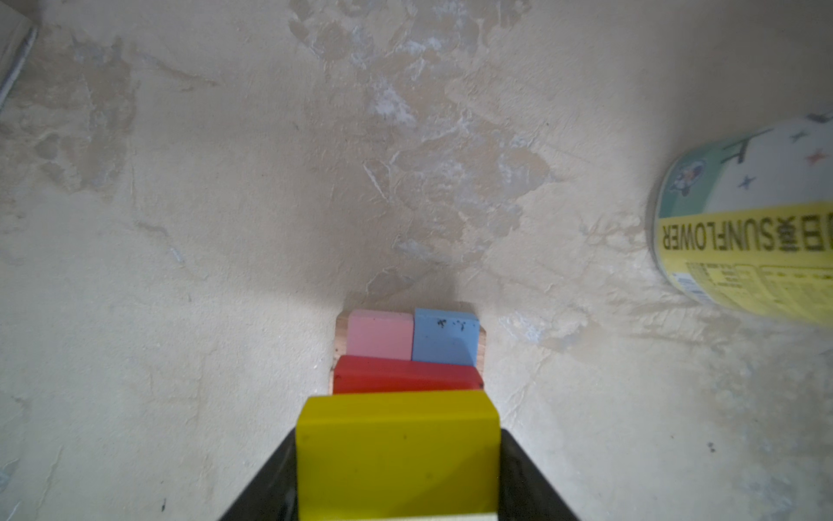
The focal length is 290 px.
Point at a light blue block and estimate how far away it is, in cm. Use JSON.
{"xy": [447, 331], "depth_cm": 12.9}
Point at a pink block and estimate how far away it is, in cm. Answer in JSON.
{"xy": [380, 331], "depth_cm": 13.0}
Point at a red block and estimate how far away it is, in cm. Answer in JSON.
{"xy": [362, 373], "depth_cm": 11.6}
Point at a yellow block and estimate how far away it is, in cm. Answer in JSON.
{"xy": [397, 454], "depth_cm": 8.6}
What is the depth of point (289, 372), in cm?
16.1
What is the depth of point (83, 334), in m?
0.162
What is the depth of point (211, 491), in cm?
16.3
